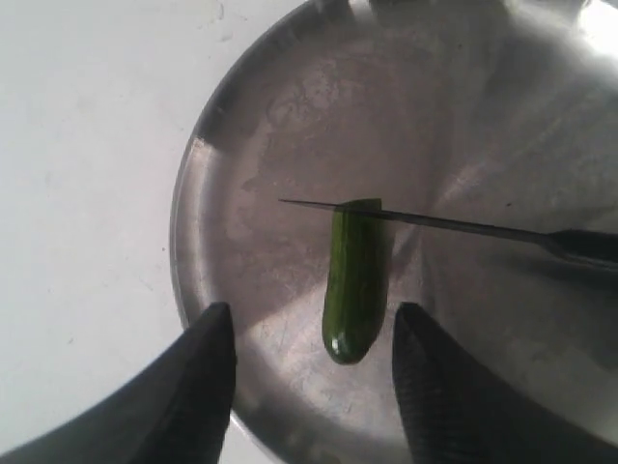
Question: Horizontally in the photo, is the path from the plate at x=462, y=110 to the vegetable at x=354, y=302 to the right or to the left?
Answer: left

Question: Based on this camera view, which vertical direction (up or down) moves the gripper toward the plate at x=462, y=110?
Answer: up

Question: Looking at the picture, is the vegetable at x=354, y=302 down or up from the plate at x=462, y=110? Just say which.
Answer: down

